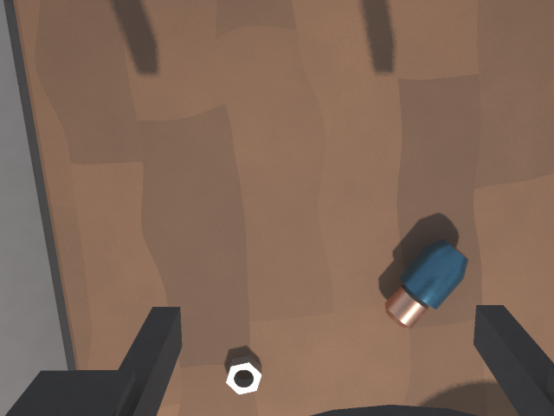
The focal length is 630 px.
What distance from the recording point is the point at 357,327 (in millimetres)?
257

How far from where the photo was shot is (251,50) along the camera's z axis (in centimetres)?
23.1

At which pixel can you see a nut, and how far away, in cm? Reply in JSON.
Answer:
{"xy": [241, 383], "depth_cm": 25.9}

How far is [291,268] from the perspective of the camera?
0.824ft

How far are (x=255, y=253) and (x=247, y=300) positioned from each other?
2.0cm

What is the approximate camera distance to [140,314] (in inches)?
10.07

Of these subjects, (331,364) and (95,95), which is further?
(331,364)

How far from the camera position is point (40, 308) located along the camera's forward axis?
1060 millimetres

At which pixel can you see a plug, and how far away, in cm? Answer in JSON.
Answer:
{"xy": [427, 282], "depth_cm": 23.3}

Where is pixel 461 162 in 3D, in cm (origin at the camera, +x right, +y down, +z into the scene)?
(7.2, -1.8, 24.1)

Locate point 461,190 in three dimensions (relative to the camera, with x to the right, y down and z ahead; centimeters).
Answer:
(7.3, -0.7, 24.3)

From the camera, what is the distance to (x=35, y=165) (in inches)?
42.25

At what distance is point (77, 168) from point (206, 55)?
0.07 metres

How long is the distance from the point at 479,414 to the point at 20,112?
3.143 feet

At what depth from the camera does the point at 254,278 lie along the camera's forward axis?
0.827 feet

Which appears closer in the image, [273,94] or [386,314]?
[273,94]

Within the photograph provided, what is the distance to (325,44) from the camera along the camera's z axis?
23.1 centimetres

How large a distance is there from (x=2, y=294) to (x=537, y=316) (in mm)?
848
